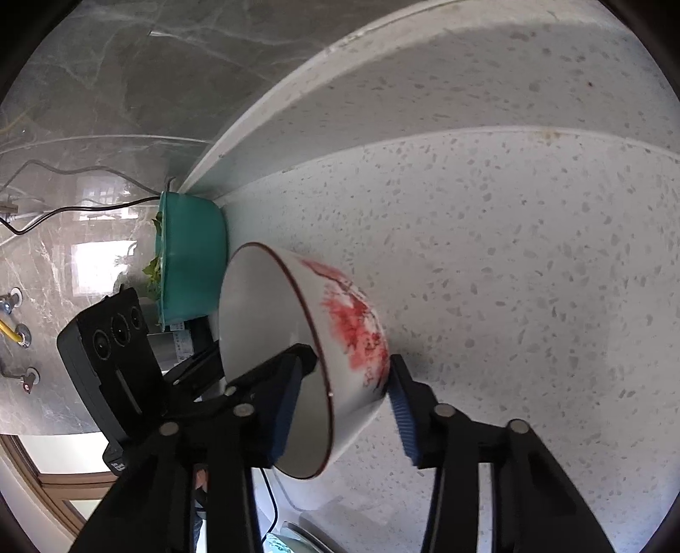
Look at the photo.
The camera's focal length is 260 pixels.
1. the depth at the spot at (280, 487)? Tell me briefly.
It's 0.295 m away.
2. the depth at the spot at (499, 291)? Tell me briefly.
It's 0.099 m away.
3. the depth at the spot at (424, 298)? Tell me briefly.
It's 0.129 m away.
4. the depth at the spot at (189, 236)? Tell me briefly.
It's 0.269 m away.
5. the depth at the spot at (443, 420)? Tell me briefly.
It's 0.072 m away.
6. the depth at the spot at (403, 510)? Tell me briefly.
It's 0.143 m away.
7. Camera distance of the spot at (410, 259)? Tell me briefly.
Roughly 0.133 m.
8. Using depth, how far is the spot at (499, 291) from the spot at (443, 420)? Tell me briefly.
Straight line: 0.062 m.
